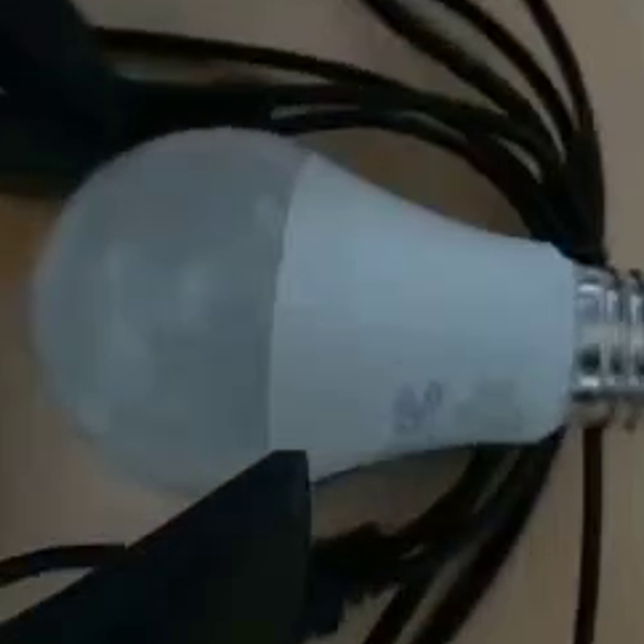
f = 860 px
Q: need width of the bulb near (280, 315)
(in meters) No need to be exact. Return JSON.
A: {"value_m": 0.05}
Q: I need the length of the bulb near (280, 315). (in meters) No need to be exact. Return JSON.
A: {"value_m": 0.09}
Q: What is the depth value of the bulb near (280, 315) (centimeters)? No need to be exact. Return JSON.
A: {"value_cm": 13}
